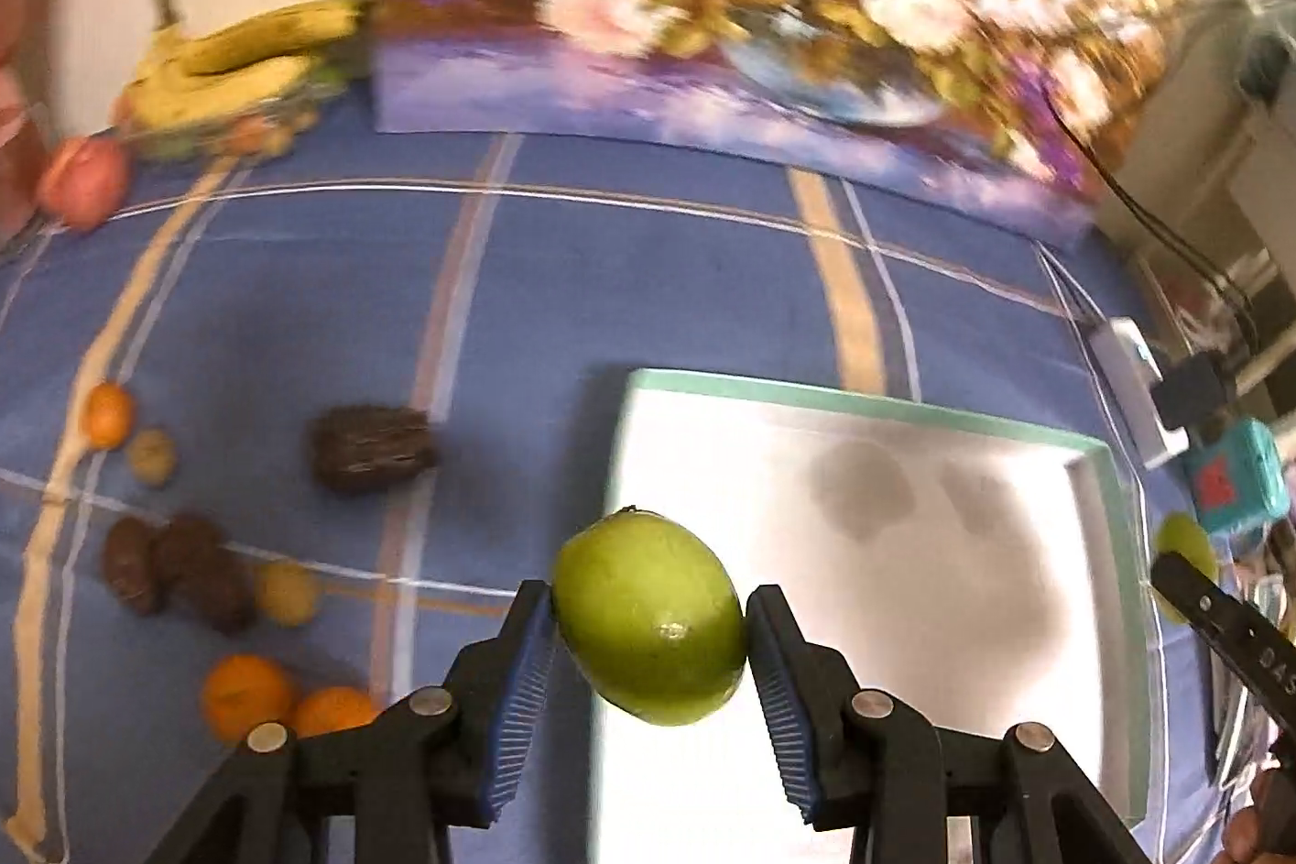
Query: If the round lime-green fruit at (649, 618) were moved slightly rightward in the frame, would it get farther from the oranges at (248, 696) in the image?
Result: Yes.
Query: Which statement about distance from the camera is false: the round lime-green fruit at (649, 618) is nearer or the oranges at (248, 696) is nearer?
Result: The oranges is nearer.
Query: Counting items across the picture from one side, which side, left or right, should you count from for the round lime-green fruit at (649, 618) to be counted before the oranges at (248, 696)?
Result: Right.
